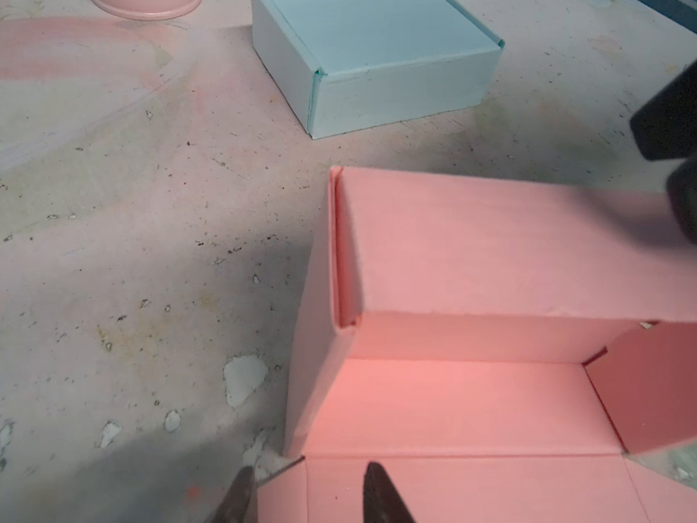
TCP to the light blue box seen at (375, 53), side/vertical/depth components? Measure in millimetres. right: 46 millimetres / up: 95 millimetres / forward: 208 millimetres
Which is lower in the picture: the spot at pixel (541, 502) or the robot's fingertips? the spot at pixel (541, 502)
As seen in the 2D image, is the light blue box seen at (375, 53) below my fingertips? no
